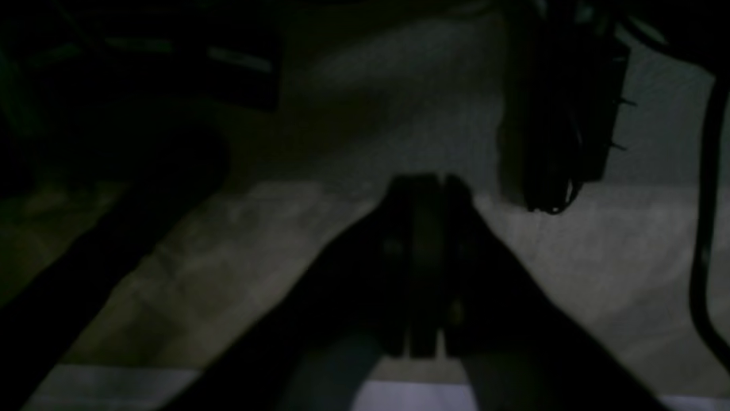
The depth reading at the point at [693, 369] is 91 centimeters.
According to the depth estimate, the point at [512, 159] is 69 centimeters from the camera.
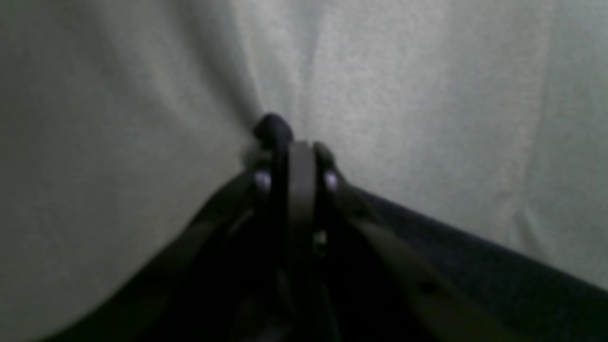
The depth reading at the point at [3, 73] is 12 centimeters.
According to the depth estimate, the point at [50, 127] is 11 centimeters from the camera.
